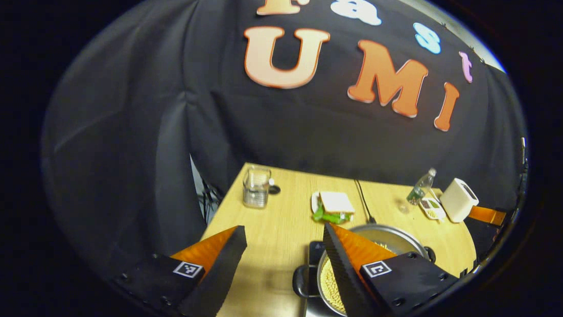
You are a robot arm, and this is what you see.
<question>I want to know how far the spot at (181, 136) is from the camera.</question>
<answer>Approximately 66.7 centimetres.</answer>
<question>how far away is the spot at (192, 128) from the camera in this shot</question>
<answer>The depth is 67.8 centimetres.</answer>
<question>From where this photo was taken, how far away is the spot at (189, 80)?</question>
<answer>It's 56.4 centimetres away.</answer>
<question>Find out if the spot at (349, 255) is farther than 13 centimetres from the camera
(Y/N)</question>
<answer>N</answer>
